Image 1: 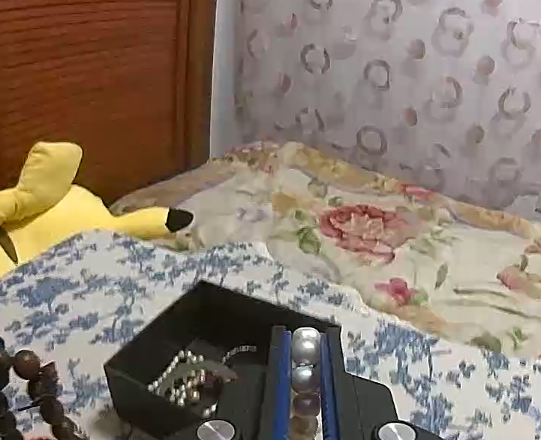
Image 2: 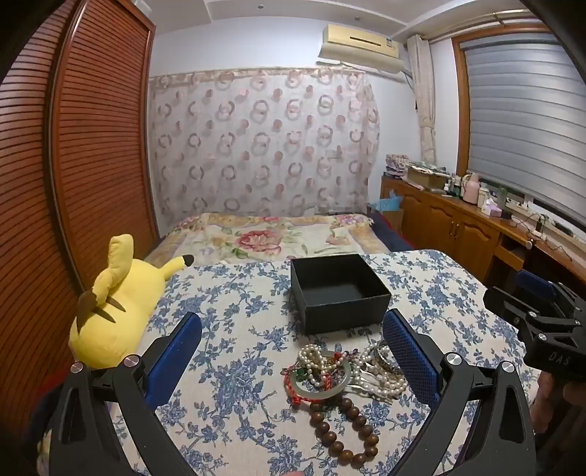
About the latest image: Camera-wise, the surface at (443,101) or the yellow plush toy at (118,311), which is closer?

the yellow plush toy at (118,311)

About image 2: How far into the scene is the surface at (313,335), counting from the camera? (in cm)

30.4 cm

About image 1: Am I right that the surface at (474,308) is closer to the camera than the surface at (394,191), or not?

yes

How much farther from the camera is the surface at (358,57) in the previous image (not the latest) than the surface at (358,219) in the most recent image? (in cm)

50.2 cm

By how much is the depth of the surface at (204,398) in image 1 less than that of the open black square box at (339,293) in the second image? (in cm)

5.4 cm

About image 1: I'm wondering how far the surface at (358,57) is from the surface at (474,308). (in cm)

149.6 cm

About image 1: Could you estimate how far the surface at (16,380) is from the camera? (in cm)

33.3 cm

